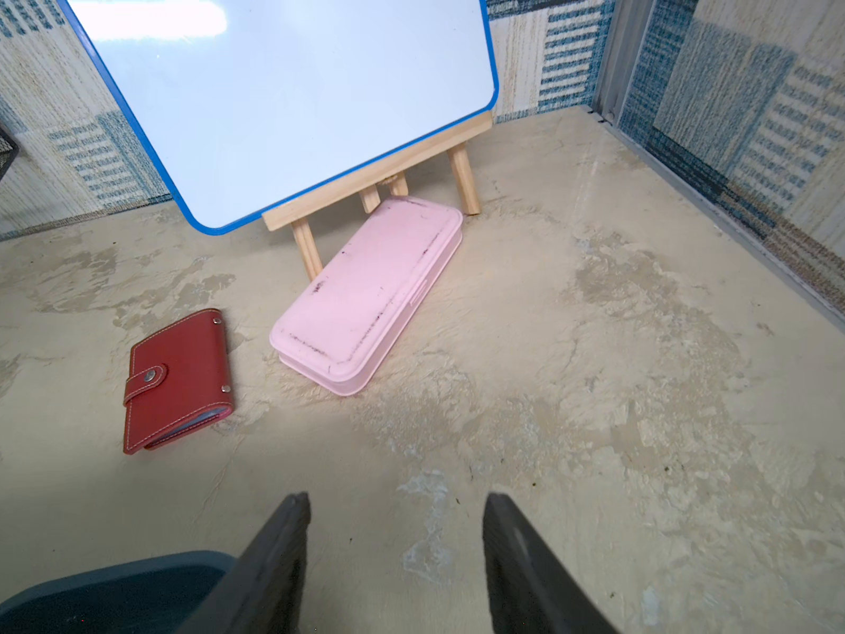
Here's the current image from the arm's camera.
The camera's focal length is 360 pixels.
### Check: the whiteboard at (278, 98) lies to the left of the end effector?
yes

### Is the red wallet left or right of the robot hand?
left

### Given the wrist camera frame, should the end effector be moved up or down to point directly at the whiteboard?
up

